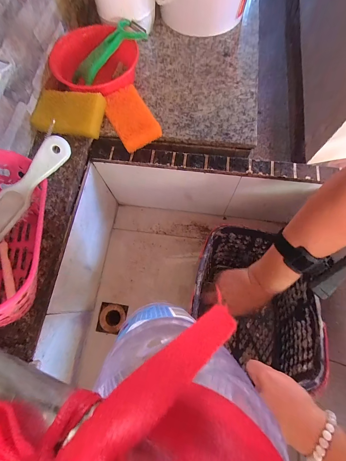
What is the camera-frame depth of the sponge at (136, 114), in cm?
42.9
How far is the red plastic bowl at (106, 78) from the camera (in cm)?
45.9
